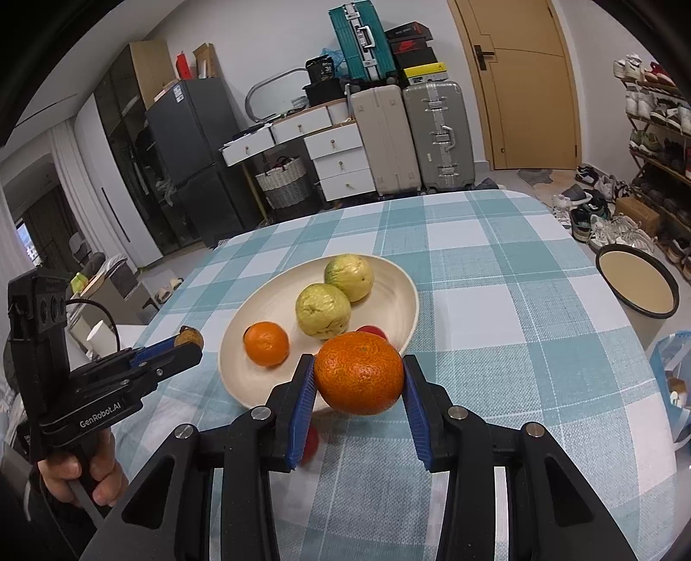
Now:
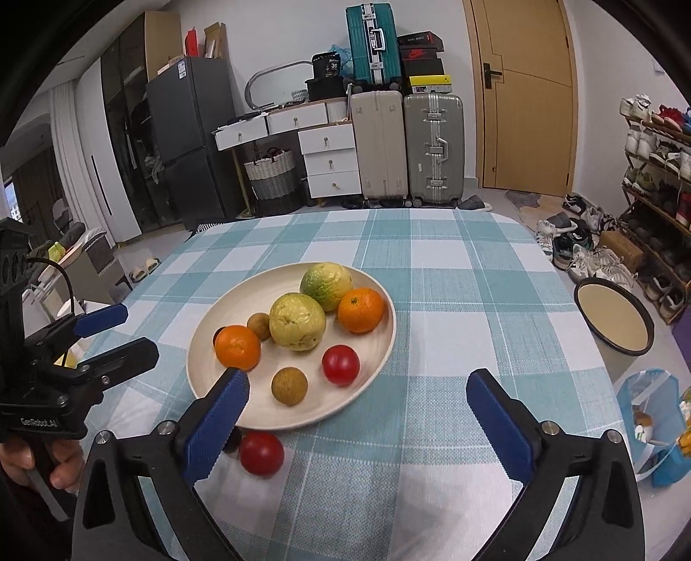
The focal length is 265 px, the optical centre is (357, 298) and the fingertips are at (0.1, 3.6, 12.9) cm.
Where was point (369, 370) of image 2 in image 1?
[396, 348]
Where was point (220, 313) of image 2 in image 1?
[247, 314]
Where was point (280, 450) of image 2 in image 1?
[314, 434]
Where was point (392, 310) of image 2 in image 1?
[414, 291]
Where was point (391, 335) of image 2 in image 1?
[415, 315]
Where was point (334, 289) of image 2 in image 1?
[356, 276]
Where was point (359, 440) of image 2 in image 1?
[392, 419]
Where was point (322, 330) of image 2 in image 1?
[348, 316]
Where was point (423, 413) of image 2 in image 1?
[453, 386]
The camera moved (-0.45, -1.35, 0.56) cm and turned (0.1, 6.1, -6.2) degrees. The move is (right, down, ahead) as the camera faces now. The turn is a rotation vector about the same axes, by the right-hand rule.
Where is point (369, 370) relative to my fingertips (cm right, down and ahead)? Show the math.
Match in image 1: (396, 348)
Lens distortion: small
Corrected for the turn = (396, 348) rotated by (-0.1, -6.1, 6.2) degrees = (362, 350)
Disparity in y = 350 - 370 = -20 px
Pixels from centre = 350 - 298 = 52 px
Depth = (focal length · move down - pixels from centre · move ahead) / disparity = (265 · (-1.35) - 52 · 0.56) / (-20) = (-357.75 - 29.12) / (-20) = -386.87 / (-20) = 19.3 cm
Right of the camera ≈ 0.8 cm
Down from the camera ≈ 5.4 cm
From the fingertips = (right, down, depth) - fingertips = (0.8, 5.4, 19.3) - (0.1, 3.6, 12.9) = (0.7, 1.8, 6.4) cm
Between the fingers? no
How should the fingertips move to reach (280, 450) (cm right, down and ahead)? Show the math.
Match in image 1: (314, 434)
Lens distortion: too large to triangulate
Depth by eye ≈ 14.7 cm
Right of the camera ≈ -5.1 cm
Down from the camera ≈ 9.9 cm
From the fingertips = (right, down, depth) - fingertips = (-5.1, 9.9, 14.7) - (0.1, 3.6, 12.9) = (-5.2, 6.3, 1.8) cm
Between the fingers? no
